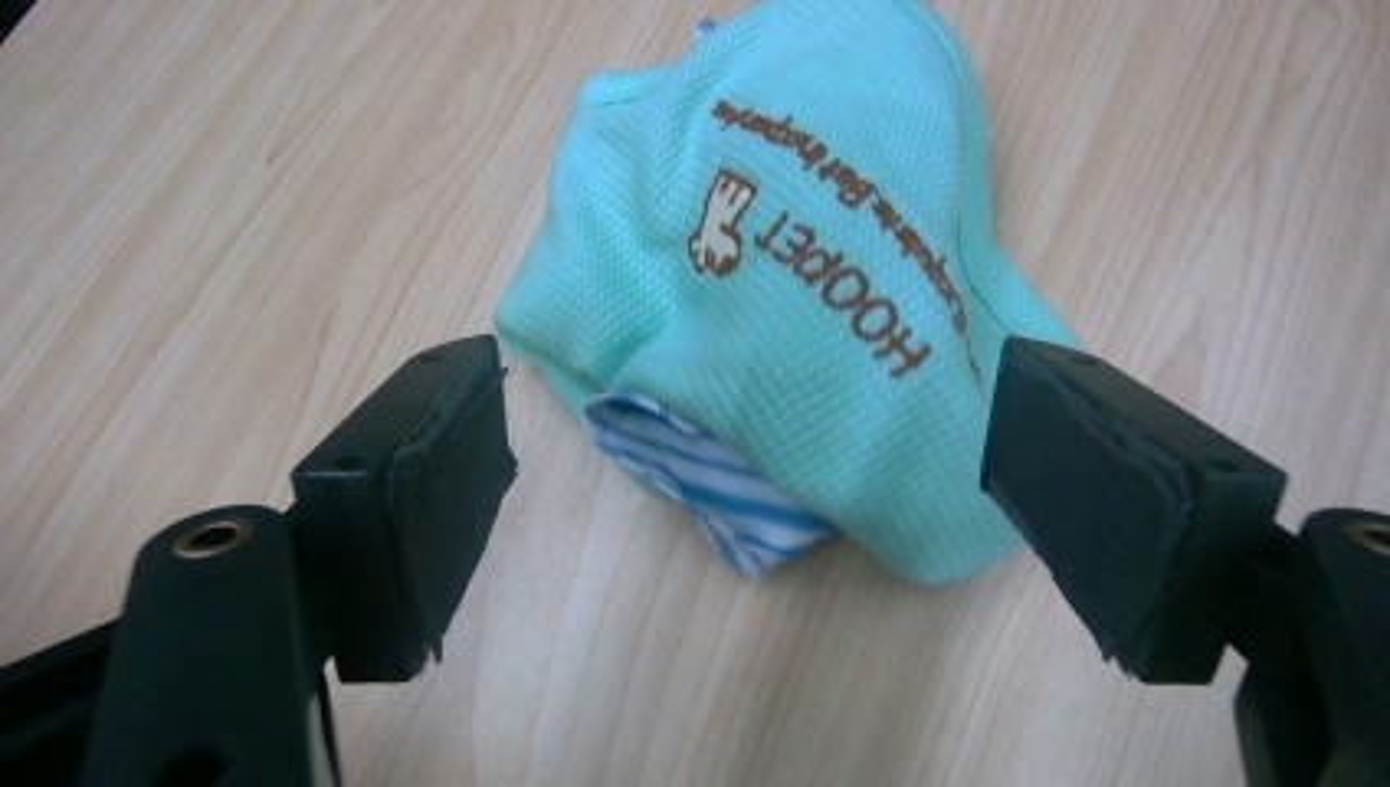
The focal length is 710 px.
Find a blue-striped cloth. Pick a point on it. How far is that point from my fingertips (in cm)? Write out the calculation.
Where the fingertips would meet: at (758, 406), depth ≈ 11.2 cm
Blue-striped cloth: at (706, 493), depth ≈ 16.2 cm
Ahead = object depth - fingertip depth = 16.2 - 11.2 = 5.0 cm
Right of the fingertips ≈ -0.7 cm
Down from the fingertips ≈ 2.1 cm
Distance = sqrt(ahead^2 + right^2 + down^2) = sqrt(5.0^2 + (-0.7)^2 + 2.1^2) = 5.5 cm
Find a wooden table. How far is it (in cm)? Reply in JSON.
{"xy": [247, 214], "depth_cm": 24.3}
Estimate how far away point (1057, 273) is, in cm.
18.4
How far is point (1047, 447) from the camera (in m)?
0.09
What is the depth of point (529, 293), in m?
0.18
